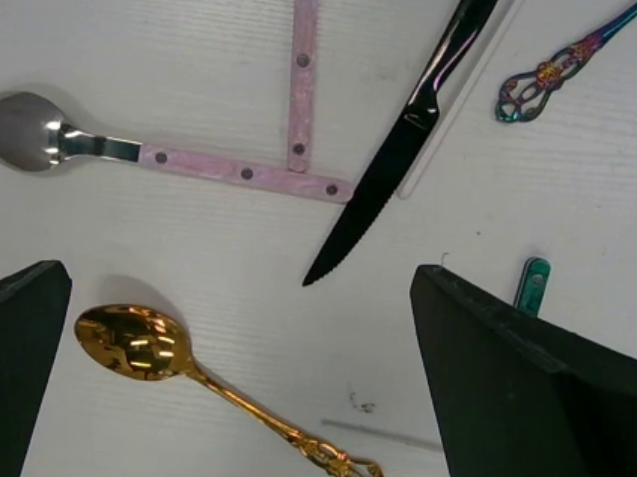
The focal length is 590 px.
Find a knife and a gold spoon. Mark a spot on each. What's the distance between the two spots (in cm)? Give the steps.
Knife: pixel (423, 110), depth: about 31.1 cm
Gold spoon: pixel (134, 343), depth: about 31.8 cm
Difference in the image plane: about 19.9 cm
Depth difference = 31.8 - 31.1 = 0.7 cm
Distance = sqrt(difference in the image plane^2 + depth difference^2) = sqrt(19.9^2 + 0.7^2) = 19.9 cm
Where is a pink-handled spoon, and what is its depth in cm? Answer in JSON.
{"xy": [160, 158], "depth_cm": 31.9}
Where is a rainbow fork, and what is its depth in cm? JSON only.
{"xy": [613, 26], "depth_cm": 30.3}
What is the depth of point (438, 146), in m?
0.315
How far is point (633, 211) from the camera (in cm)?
31.7
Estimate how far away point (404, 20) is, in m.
0.307
